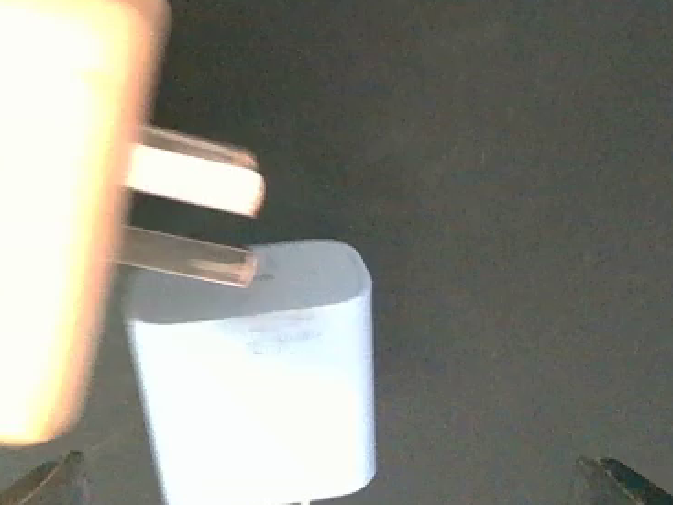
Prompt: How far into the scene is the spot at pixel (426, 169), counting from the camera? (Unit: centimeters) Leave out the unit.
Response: 14.2

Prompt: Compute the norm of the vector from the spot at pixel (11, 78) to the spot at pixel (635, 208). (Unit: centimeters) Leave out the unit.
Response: 12.7

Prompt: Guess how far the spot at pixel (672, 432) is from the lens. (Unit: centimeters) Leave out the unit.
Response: 18.1

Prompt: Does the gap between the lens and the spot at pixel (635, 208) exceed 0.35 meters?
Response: no

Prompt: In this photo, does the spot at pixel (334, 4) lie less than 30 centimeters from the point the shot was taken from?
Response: yes

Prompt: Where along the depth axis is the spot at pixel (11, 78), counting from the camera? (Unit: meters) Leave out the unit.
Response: 0.070

